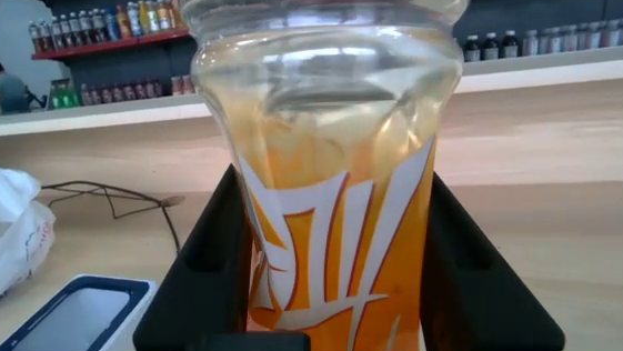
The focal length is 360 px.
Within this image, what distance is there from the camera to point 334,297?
87mm

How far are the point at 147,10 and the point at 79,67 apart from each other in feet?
2.097

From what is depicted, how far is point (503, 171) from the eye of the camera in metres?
0.537

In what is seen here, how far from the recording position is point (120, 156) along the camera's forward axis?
698 mm

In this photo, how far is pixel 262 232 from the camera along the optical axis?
86mm

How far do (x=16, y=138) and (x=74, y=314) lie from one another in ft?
2.097

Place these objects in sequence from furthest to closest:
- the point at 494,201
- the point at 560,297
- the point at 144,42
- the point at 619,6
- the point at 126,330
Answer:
the point at 144,42 → the point at 619,6 → the point at 494,201 → the point at 560,297 → the point at 126,330

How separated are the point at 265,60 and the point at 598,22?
2105mm

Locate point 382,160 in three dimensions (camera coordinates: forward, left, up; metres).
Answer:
(0.079, -0.015, 0.003)

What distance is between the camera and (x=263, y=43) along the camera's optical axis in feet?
0.248

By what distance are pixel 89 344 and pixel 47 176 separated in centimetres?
66.5

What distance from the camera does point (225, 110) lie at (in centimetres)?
8.2

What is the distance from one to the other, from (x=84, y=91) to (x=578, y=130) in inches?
101.26

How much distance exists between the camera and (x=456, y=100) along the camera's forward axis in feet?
1.669

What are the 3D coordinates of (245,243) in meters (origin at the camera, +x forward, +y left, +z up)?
(0.092, 0.017, -0.017)

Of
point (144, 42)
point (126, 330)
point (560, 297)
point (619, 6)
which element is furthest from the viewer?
point (144, 42)

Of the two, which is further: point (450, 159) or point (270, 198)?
point (450, 159)

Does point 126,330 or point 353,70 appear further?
point 126,330

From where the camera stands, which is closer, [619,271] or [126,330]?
[126,330]

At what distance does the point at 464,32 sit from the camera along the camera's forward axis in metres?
1.794

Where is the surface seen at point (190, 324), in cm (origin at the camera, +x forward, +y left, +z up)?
(6.7, 2.3, -2.8)

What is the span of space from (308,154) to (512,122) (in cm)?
51.5

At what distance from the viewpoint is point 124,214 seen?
0.630 meters
